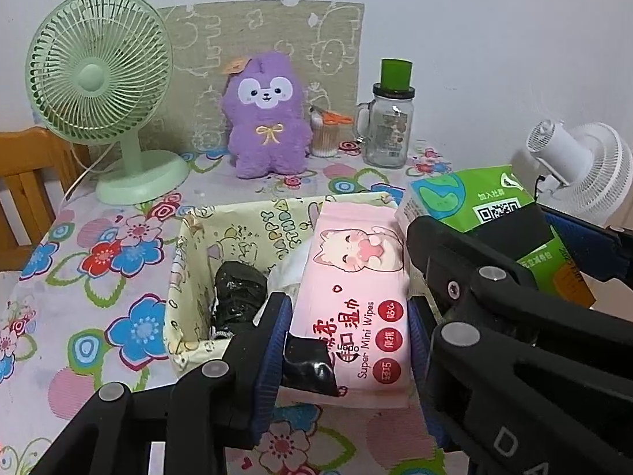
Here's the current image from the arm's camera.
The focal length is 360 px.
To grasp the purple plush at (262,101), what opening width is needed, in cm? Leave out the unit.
11.7
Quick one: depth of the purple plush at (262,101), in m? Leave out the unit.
0.539
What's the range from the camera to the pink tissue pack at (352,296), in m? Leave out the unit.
0.118
